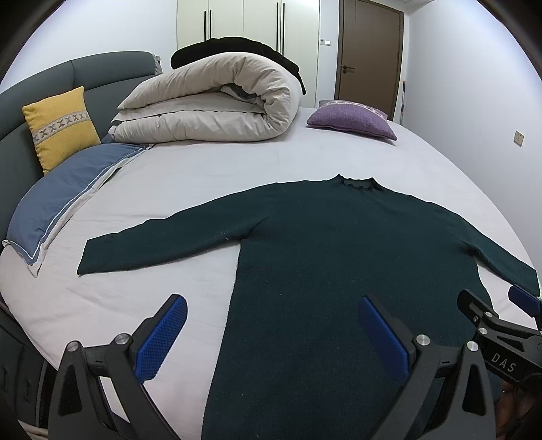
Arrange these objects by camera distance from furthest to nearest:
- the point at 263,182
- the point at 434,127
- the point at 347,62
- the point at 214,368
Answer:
the point at 347,62, the point at 434,127, the point at 263,182, the point at 214,368

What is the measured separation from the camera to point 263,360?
199mm

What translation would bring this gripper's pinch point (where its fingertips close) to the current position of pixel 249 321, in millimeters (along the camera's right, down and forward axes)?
(-24, 73, 108)

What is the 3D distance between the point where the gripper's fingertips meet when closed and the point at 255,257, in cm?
18.6

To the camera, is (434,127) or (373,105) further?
(373,105)

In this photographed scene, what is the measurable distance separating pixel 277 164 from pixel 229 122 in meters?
0.28

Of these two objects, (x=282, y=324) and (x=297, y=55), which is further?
(x=297, y=55)

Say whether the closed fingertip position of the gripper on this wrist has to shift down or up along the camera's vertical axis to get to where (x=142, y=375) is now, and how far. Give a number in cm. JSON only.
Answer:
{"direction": "down", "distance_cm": 2.1}

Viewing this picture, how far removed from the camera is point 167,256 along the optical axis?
0.31 metres

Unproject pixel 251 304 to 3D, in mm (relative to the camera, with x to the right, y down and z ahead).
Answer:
(-24, 93, 257)

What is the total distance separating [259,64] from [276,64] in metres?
0.07

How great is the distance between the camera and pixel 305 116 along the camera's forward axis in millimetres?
1073

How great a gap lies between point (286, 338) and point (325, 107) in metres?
1.03

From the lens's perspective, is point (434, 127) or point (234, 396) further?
point (434, 127)

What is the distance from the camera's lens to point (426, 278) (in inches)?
10.27

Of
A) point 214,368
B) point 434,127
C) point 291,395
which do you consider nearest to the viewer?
point 291,395

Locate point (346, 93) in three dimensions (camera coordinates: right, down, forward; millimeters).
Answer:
(1145, -2076, 2455)

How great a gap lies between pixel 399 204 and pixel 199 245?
43.0cm

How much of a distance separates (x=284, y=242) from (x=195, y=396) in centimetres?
25.8

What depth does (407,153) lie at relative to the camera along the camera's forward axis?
2.299ft

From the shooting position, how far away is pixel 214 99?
678 mm

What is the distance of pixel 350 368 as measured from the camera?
0.18 m

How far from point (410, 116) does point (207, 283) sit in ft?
10.82

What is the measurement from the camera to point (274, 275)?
0.29 m

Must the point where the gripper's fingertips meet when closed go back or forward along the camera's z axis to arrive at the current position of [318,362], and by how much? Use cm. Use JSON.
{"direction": "forward", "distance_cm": 6.3}

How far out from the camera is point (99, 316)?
22.1 centimetres

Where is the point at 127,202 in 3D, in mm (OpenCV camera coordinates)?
(-370, -79, 446)
